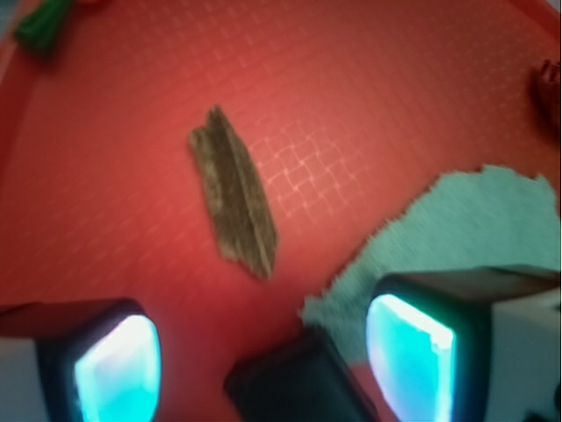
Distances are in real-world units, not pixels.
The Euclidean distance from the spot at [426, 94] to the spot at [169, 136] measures 4.7 inches.
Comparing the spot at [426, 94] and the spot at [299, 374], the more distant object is the spot at [426, 94].
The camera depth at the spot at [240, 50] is 5.0 inches.
